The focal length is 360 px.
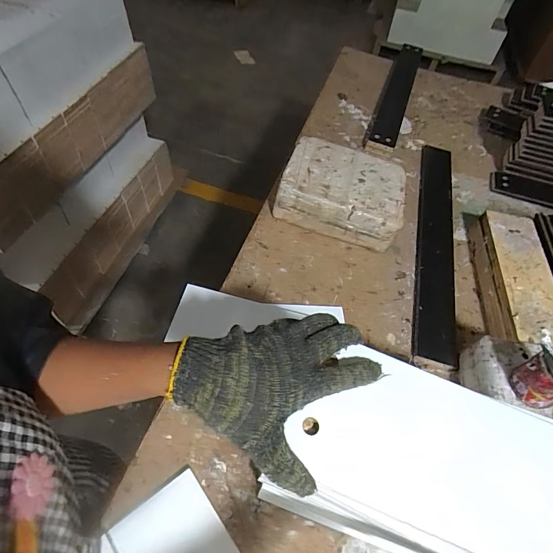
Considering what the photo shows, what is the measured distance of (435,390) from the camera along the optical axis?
0.347m

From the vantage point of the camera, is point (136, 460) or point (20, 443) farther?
point (136, 460)

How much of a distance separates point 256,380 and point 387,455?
16.3cm

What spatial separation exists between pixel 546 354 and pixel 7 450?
586 mm

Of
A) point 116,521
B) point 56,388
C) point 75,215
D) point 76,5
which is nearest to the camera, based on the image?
point 56,388

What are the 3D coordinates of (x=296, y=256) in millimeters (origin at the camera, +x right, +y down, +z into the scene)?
(39, -39, 713)

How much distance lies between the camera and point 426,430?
345 mm

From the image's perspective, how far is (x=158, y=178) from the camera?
1.433m

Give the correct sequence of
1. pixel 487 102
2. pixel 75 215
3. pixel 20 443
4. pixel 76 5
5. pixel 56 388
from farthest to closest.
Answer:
pixel 75 215 > pixel 487 102 > pixel 76 5 > pixel 56 388 > pixel 20 443

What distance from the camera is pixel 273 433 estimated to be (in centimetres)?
28.5

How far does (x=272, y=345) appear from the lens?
31.3cm

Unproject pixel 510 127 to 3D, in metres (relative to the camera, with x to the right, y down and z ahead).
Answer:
(0.596, -0.380, 0.923)

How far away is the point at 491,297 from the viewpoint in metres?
0.677

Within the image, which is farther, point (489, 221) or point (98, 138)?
point (98, 138)

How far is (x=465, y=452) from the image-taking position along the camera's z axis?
0.335m

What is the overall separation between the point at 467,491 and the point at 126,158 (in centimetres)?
128.9

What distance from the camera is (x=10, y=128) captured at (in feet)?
2.668

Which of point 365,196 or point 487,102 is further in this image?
point 487,102

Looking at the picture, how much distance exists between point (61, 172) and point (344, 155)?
74.4 cm

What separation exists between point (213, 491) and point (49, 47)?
0.974 m

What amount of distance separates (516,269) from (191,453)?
63.9 cm

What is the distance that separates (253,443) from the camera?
279mm

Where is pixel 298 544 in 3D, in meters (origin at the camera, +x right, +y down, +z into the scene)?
(0.028, 0.351, 0.476)
